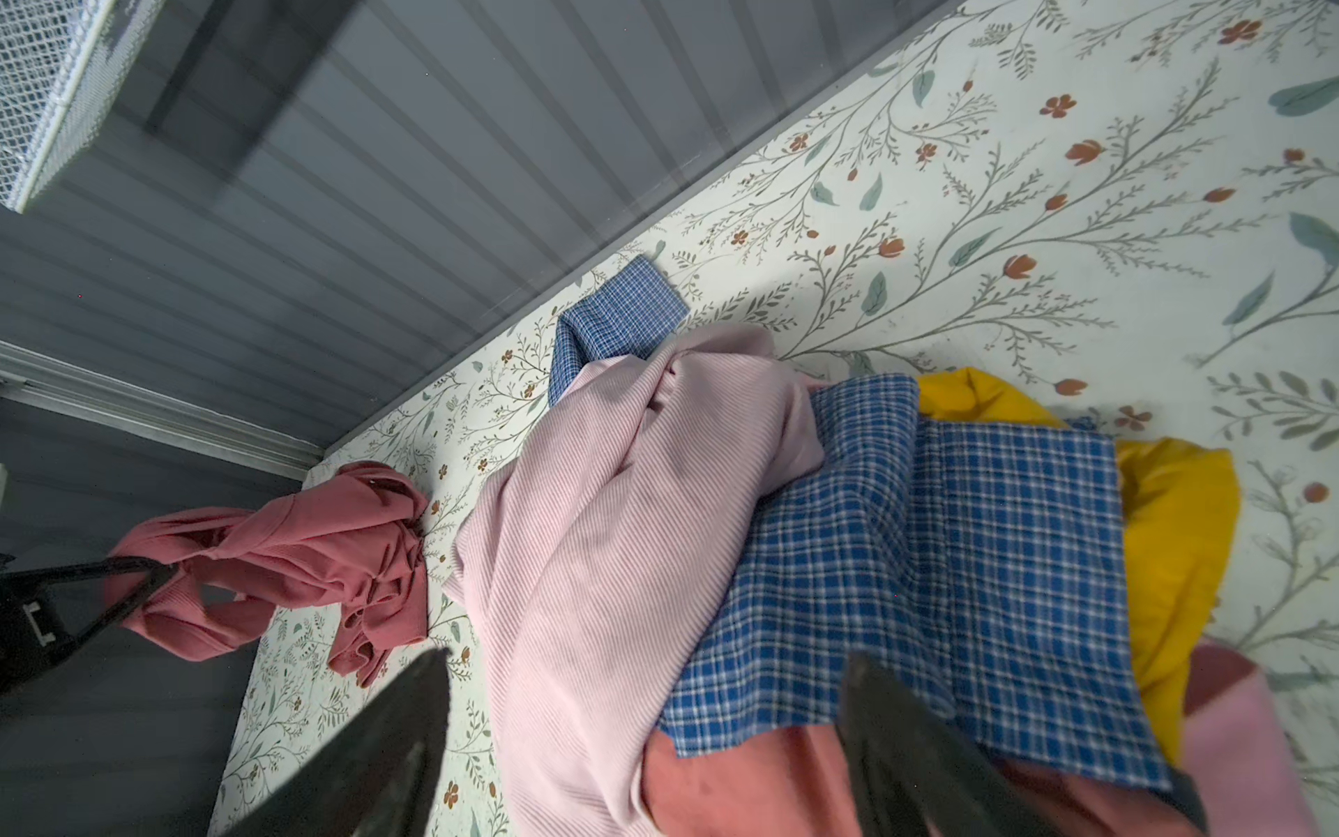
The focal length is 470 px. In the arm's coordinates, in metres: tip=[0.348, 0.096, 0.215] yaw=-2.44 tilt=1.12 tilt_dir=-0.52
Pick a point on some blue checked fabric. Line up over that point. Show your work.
Blue checked fabric: pixel (905, 552)
Where the gripper would land: (741, 684)
Error right in the image ≈ 0.044 m
Error up in the image ≈ 0.037 m
Image right, in the arm's axes = (cos(yaw), sin(yaw)) = (cos(-2.44), sin(-2.44)) = (-0.764, -0.645)
Image up, in the arm's axes = (-sin(yaw), cos(yaw)) = (0.645, -0.764)
Move = error right × image right + error up × image up = 0.044 × (-0.764, -0.645) + 0.037 × (0.645, -0.764) = (-0.010, -0.057) m
New position = tip + move = (0.348, 0.096) + (-0.010, -0.057) = (0.338, 0.039) m
Length of the move = √((-0.010)² + (-0.057)²) = 0.058 m
Lined up to begin with (within 0.02 m)? 0.058 ≥ 0.02, so no
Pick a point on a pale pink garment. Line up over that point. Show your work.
Pale pink garment: pixel (625, 492)
Where the gripper would land: (741, 684)
Error right in the image ≈ -0.047 m
Error up in the image ≈ 0.066 m
Image right, in the arm's axes = (cos(yaw), sin(yaw)) = (cos(-2.44), sin(-2.44)) = (-0.764, -0.645)
Image up, in the arm's axes = (-sin(yaw), cos(yaw)) = (0.645, -0.764)
Move = error right × image right + error up × image up = -0.047 × (-0.764, -0.645) + 0.066 × (0.645, -0.764) = (0.078, -0.020) m
New position = tip + move = (0.348, 0.096) + (0.078, -0.020) = (0.426, 0.076) m
Length of the move = √(0.078² + (-0.020)²) = 0.081 m
Lined up to begin with (within 0.02 m)? 0.081 ≥ 0.02, so no
